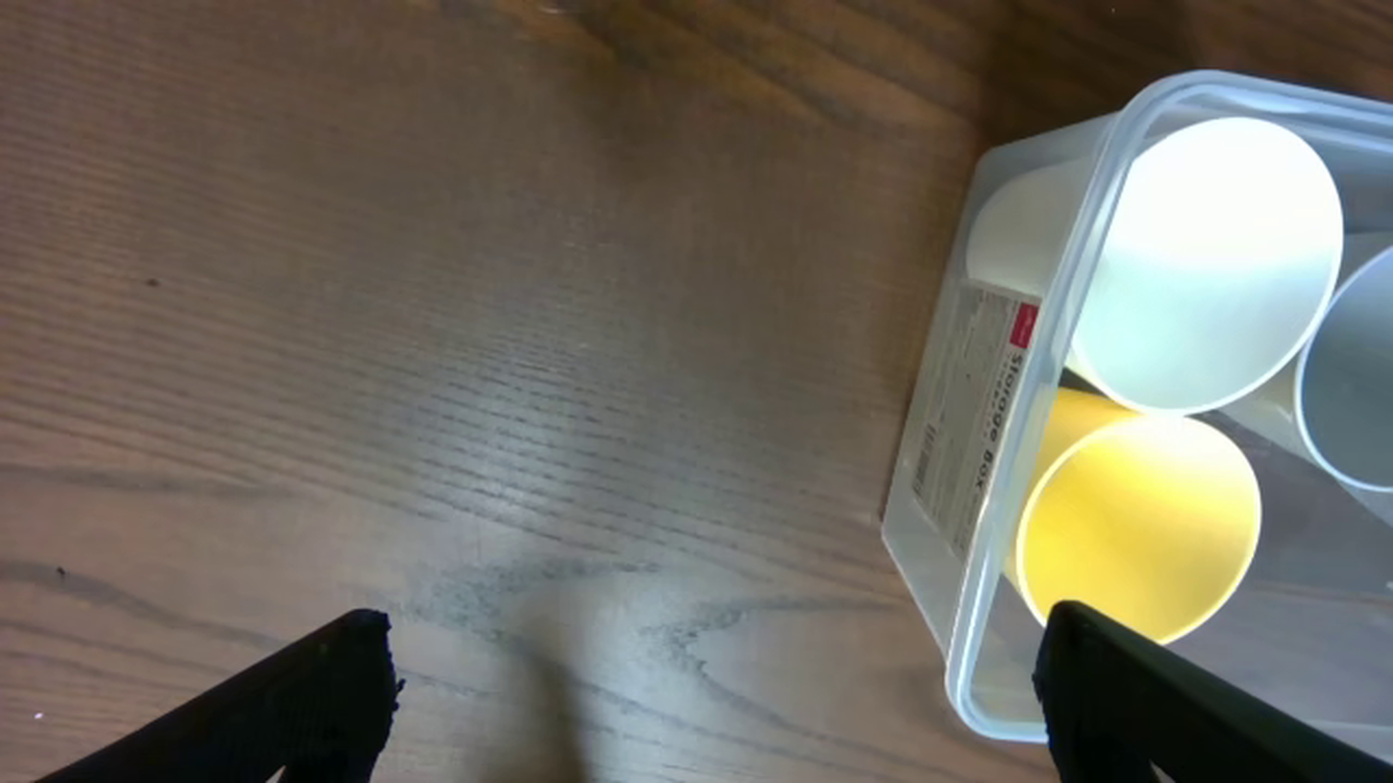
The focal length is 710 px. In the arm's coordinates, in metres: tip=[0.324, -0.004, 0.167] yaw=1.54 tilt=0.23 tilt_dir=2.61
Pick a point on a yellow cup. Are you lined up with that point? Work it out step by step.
Yellow cup: at (1143, 507)
Where the gripper would land: (646, 364)
Gap right in the image ≈ 0.166 m
Gap up in the image ≈ -0.039 m
Image right, in the arm's axes = (cos(yaw), sin(yaw)) = (cos(1.54), sin(1.54)) = (0.031, 1.000)
Image up, in the arm's axes = (-sin(yaw), cos(yaw)) = (-1.000, 0.031)
Move = gap right × image right + gap up × image up = 0.166 × (0.031, 1.000) + (-0.039) × (-1.000, 0.031) = (0.044, 0.165) m
Goal = tip + move = (0.324, -0.004) + (0.044, 0.165) = (0.368, 0.161) m
Length of the move = √(0.044² + 0.165²) = 0.171 m
Lined up (within 0.02 m)? 0.171 ≥ 0.02, so no
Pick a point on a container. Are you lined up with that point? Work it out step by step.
Container: at (1293, 640)
Where the gripper would land: (646, 364)
Gap right in the image ≈ 0.307 m
Gap up in the image ≈ -0.138 m
Image right, in the arm's axes = (cos(yaw), sin(yaw)) = (cos(1.54), sin(1.54)) = (0.031, 1.000)
Image up, in the arm's axes = (-sin(yaw), cos(yaw)) = (-1.000, 0.031)
Move = gap right × image right + gap up × image up = 0.307 × (0.031, 1.000) + (-0.138) × (-1.000, 0.031) = (0.148, 0.303) m
Goal = tip + move = (0.324, -0.004) + (0.148, 0.303) = (0.472, 0.299) m
Length of the move = √(0.148² + 0.303²) = 0.337 m
Lined up (within 0.02 m)? 0.337 ≥ 0.02, so no
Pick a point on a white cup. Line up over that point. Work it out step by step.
White cup: at (1215, 272)
Where the gripper would land: (646, 364)
Gap right in the image ≈ 0.154 m
Gap up in the image ≈ 0.042 m
Image right, in the arm's axes = (cos(yaw), sin(yaw)) = (cos(1.54), sin(1.54)) = (0.031, 1.000)
Image up, in the arm's axes = (-sin(yaw), cos(yaw)) = (-1.000, 0.031)
Move = gap right × image right + gap up × image up = 0.154 × (0.031, 1.000) + 0.042 × (-1.000, 0.031) = (-0.037, 0.155) m
Goal = tip + move = (0.324, -0.004) + (-0.037, 0.155) = (0.287, 0.151) m
Length of the move = √((-0.037)² + 0.155²) = 0.159 m
Lined up to begin with (within 0.02 m)? 0.159 ≥ 0.02, so no
